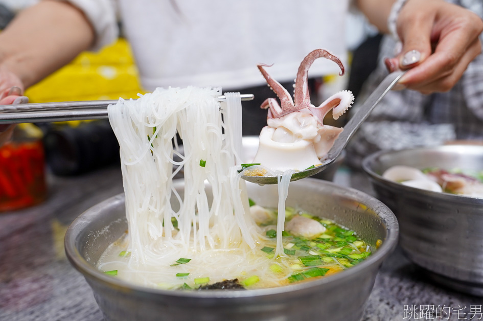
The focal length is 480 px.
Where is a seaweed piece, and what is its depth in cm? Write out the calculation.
Position in the image: (224, 285)
Edges: (198, 288), (242, 285)
Apparent span = sqrt((242 - 198)^2 + (288 - 285)^2) = 44 px
Physical span: about 2.3 cm
Distance from the camera = focal length * physical span / apparent span = 480 * 2.3 / 44 = 25.1 cm
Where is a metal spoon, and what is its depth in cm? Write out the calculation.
Position in the image: (343, 135)
Edges: (261, 184), (404, 72)
Apparent span = sqrt((404 - 261)^2 + (184 - 72)^2) = 182 px
Physical span: about 11.6 cm
Distance from the camera = focal length * physical span / apparent span = 480 * 11.6 / 182 = 30.6 cm
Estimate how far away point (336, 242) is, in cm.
30.1
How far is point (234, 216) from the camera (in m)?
0.307
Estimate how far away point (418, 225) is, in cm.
30.2
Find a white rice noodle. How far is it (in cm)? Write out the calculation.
Position in the image: (157, 173)
Edges: (172, 88), (190, 252)
Apparent span = sqrt((190 - 172)^2 + (252 - 88)^2) = 165 px
Physical span: about 10.2 cm
Distance from the camera = focal length * physical span / apparent span = 480 * 10.2 / 165 = 29.7 cm
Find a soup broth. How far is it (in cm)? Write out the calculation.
Position in the image: (249, 258)
Edges: (99, 269), (369, 248)
Apparent span = sqrt((369 - 99)^2 + (269 - 248)^2) = 271 px
Physical span: about 15.8 cm
Distance from the camera = focal length * physical span / apparent span = 480 * 15.8 / 271 = 28.0 cm
